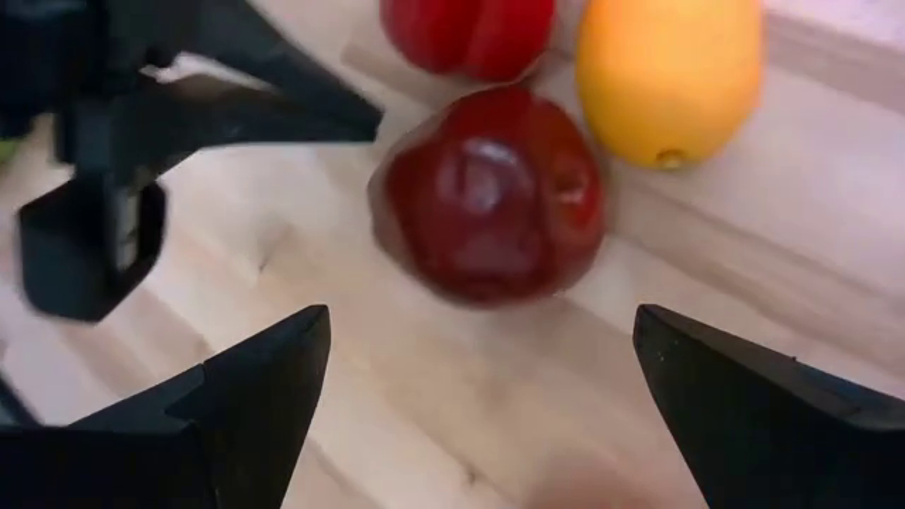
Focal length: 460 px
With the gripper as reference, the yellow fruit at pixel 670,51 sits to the right.
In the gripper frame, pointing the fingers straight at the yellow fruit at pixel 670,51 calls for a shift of 0.053 metres to the right and 0.063 metres up.
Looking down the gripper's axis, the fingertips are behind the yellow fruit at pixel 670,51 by 0.048 metres.
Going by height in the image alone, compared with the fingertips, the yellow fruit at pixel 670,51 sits higher.
